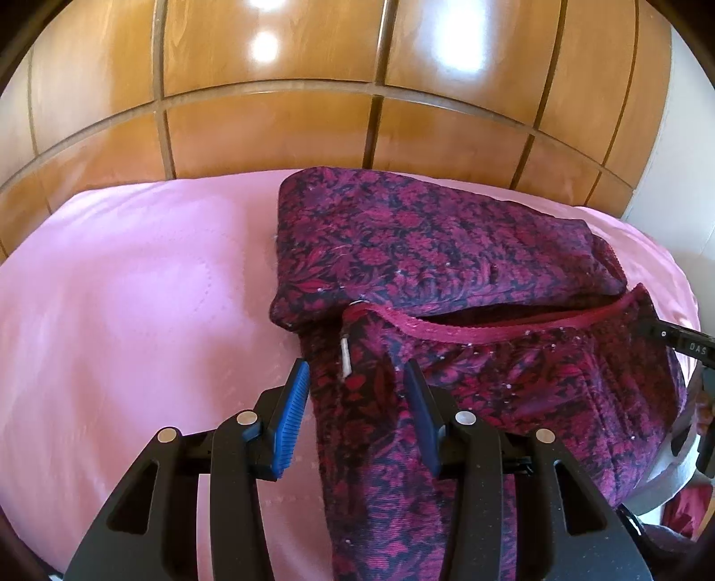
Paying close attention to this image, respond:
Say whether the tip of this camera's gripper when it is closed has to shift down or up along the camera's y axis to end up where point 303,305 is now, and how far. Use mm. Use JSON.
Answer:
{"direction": "up", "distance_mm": 31}

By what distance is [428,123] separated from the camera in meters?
0.453

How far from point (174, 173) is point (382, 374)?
0.551 meters

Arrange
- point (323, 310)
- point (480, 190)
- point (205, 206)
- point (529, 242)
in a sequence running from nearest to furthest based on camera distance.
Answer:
point (323, 310) < point (529, 242) < point (205, 206) < point (480, 190)

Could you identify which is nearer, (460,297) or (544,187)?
(460,297)

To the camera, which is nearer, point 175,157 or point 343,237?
point 343,237

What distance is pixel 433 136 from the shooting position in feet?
1.559

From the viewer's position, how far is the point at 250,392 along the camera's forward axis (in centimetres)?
18.0

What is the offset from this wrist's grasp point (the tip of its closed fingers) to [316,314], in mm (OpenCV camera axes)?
(-23, -26, 25)

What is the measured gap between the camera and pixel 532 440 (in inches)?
2.38

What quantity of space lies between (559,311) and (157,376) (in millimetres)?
356

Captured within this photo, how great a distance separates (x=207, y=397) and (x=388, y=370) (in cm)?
14.2

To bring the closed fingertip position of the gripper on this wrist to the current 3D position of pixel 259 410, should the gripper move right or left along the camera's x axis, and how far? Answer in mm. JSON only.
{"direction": "left", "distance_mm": 32}

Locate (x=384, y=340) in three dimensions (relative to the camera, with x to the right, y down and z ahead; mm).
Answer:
(13, 20, 132)

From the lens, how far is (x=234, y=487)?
0.047 m

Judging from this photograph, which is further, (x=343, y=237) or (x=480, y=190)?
(x=480, y=190)

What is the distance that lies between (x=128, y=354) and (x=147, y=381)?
4.2cm

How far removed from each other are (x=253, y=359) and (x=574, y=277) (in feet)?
0.944

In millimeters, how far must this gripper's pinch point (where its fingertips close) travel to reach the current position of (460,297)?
81

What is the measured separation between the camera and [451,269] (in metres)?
0.167

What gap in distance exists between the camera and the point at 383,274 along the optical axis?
15.8 centimetres

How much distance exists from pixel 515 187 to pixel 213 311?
0.720 meters

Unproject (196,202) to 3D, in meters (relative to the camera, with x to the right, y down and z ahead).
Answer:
(-0.247, -0.148, 0.351)

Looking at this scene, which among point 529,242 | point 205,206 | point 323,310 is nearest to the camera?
point 323,310

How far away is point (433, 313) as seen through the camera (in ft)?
0.543

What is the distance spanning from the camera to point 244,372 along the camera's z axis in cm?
18.9

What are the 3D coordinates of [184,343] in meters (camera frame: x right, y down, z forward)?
(-0.150, 0.039, 0.203)
